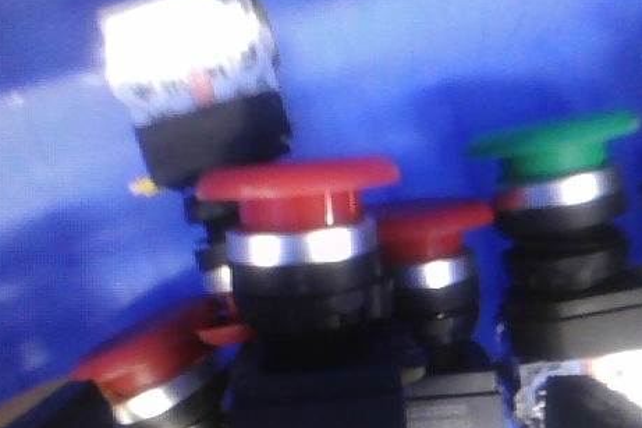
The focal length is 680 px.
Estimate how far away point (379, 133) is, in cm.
17.6
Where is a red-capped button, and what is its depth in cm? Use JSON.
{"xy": [311, 194], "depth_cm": 11.9}
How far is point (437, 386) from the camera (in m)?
0.154
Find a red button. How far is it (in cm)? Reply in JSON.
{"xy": [155, 350], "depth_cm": 14.9}
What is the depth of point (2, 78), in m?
0.175
